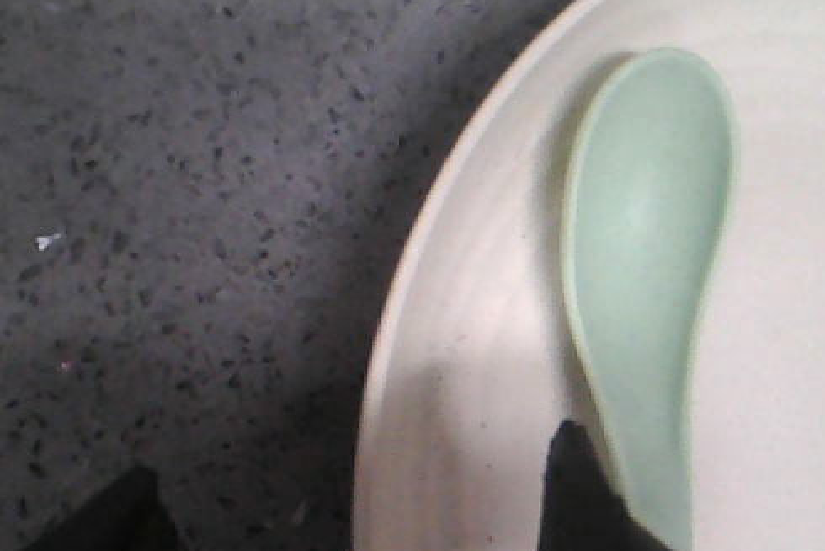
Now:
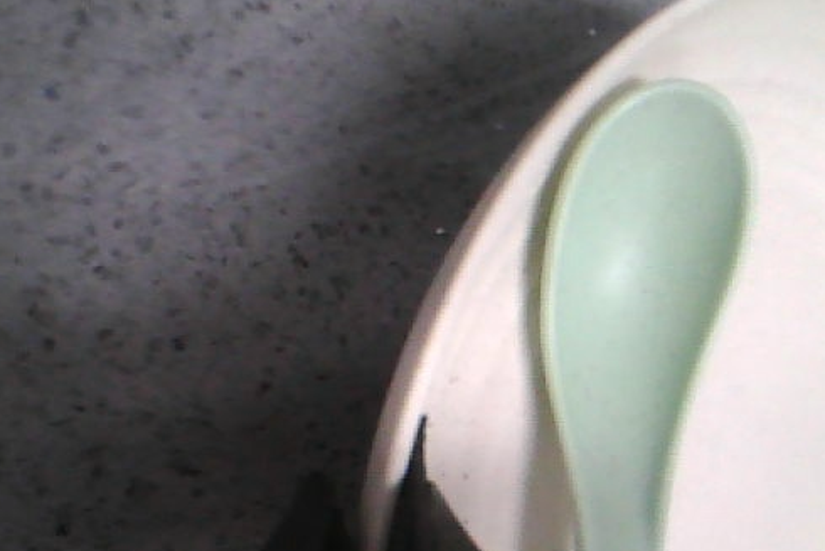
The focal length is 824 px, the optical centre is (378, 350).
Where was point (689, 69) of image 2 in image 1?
moved
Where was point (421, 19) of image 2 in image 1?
out of view
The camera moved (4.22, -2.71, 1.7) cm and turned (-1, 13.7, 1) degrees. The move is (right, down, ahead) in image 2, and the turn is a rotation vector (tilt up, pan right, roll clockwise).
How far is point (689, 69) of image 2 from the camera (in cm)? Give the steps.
Same point in image 1: it moved, so can't triangulate
Depth by eye ≈ 16.1 cm
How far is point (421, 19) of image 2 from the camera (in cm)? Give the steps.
Same point in image 1: out of view, so can't triangulate
Depth by eye ≈ 20.4 cm
